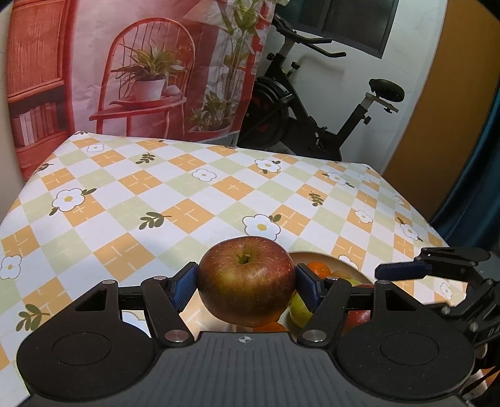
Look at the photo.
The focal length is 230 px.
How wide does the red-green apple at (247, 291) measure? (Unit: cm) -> 6 cm.
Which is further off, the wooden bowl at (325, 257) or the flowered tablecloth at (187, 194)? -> The flowered tablecloth.
